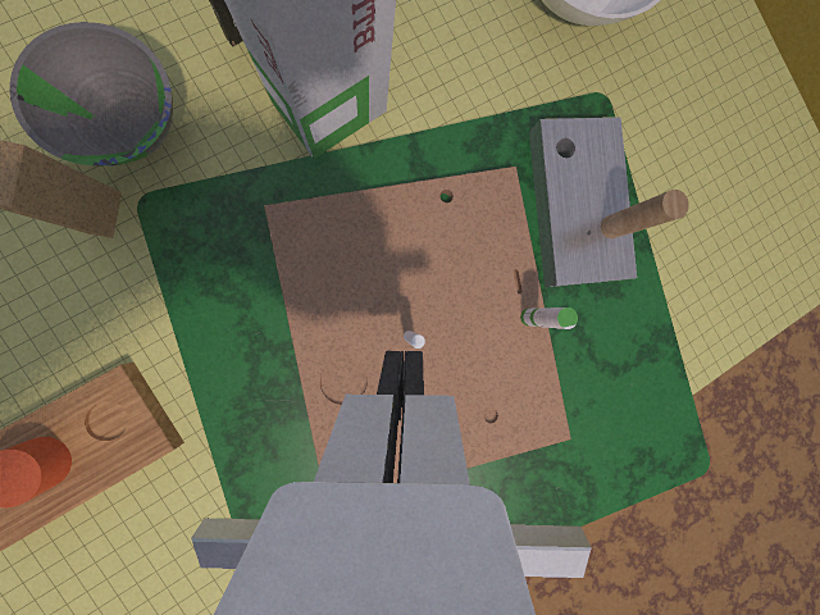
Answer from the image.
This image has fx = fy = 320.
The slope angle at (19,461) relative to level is 0°.
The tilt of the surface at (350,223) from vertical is 90°.
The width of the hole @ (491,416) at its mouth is 1 cm.
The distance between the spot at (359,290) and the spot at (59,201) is 17 cm.
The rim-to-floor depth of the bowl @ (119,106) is 3 cm.
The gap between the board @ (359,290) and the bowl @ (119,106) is 7 cm.
